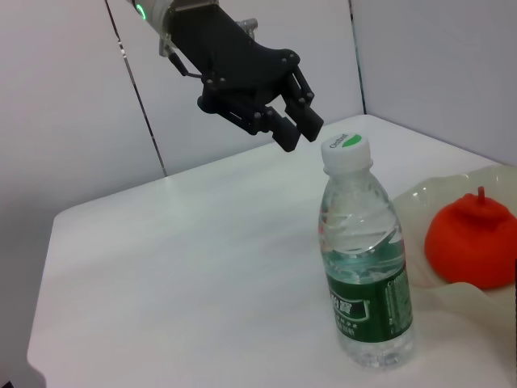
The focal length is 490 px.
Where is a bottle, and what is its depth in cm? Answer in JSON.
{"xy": [361, 242], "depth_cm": 33.9}
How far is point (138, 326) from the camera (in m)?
0.494
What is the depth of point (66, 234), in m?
0.737
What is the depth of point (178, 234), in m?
0.658
